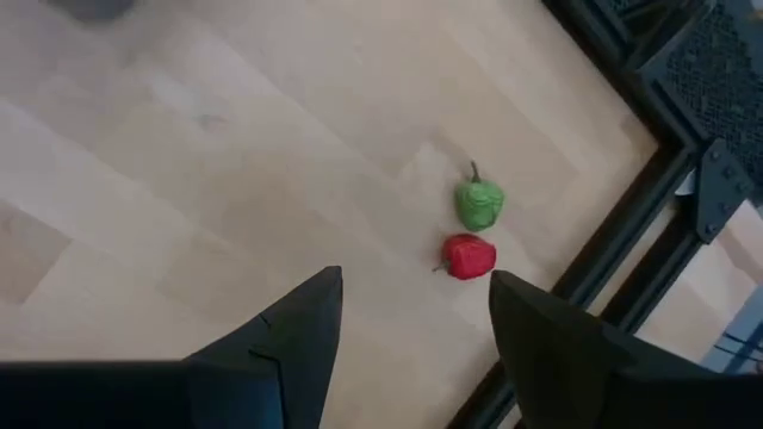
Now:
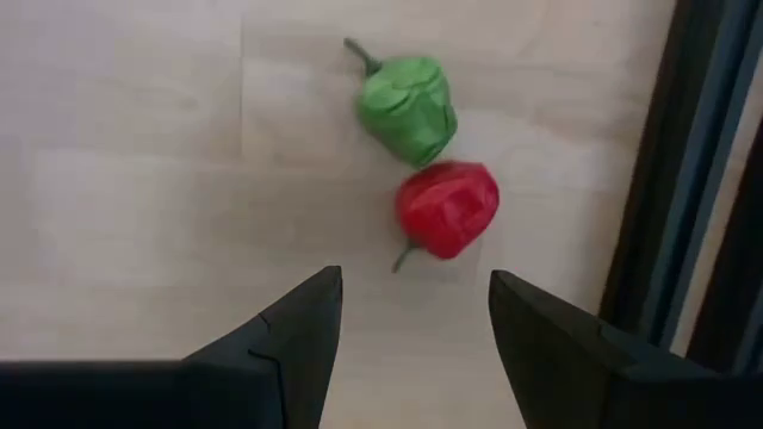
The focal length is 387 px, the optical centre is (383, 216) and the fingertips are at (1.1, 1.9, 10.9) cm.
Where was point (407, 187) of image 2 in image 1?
[457, 237]
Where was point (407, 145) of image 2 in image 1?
[469, 219]
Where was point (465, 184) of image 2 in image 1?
[483, 249]
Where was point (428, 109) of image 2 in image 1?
[490, 210]
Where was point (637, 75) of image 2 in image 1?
[570, 247]
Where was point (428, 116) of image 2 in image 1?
[488, 212]
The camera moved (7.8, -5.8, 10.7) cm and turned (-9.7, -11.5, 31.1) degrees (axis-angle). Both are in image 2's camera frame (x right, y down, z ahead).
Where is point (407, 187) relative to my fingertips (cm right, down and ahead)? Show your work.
Same point in image 1: (457, 237)
Lens distortion: small
With the camera's turn undone = (457, 237) rotated by (9.7, 11.5, -31.1) degrees = (522, 107)
Parallax in x = 522 - 407 = 115 px
Pixels from centre = 522 - 383 = 139 px
Depth = (focal length * move right - pixels from centre * move ahead) / parallax = (387 * 7.8 - 139 * 10.7) / 115 = (3018.6 - 1487.3) / 115 = 1531.3 / 115 = 13.3 cm
Right of the camera = (x - centre x) * depth / focal length = (407 - 383) * 13.3 / 387 = 0.8 cm
Down from the camera = (y - centre y) * depth / focal length = (187 - 216) * 13.3 / 387 = -1.0 cm
From the fingertips = (right, down, depth) - fingertips = (0.8, -1.0, 13.3) - (1.1, 1.9, 10.9) = (-0.3, -2.9, 2.4) cm
Is that point where the fingertips would close? no
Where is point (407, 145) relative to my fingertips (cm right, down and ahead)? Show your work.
Same point in image 1: (469, 219)
Lens distortion: small
With the camera's turn undone = (469, 219) rotated by (9.7, 11.5, -31.1) degrees = (524, 83)
Parallax in x = 524 - 407 = 117 px
Pixels from centre = 524 - 383 = 141 px
Depth = (focal length * move right - pixels from centre * move ahead) / parallax = (387 * 7.8 - 141 * 10.7) / 117 = (3018.6 - 1508.7) / 117 = 1509.9 / 117 = 12.9 cm
Right of the camera = (x - centre x) * depth / focal length = (407 - 383) * 12.9 / 387 = 0.8 cm
Down from the camera = (y - centre y) * depth / focal length = (145 - 216) * 12.9 / 387 = -2.4 cm
From the fingertips = (right, down, depth) - fingertips = (0.8, -2.4, 12.9) - (1.1, 1.9, 10.9) = (-0.3, -4.3, 2.0) cm
Is that point where the fingertips would close? no
